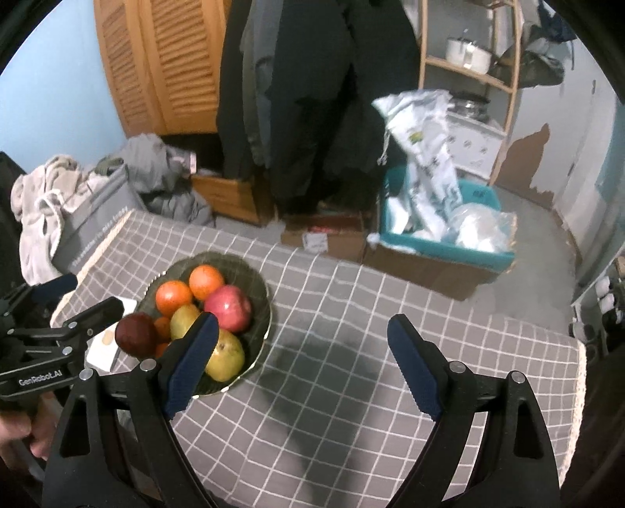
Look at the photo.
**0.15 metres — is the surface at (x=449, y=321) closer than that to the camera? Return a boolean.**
false

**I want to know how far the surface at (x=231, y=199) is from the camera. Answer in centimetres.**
The depth is 91.4 centimetres.

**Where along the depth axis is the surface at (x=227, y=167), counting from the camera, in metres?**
0.666 metres.

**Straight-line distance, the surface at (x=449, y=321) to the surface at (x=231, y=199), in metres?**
Straight line: 0.849 metres.

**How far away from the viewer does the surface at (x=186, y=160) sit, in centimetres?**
Close to 88.8 centimetres.

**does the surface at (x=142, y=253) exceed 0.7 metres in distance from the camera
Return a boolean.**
false

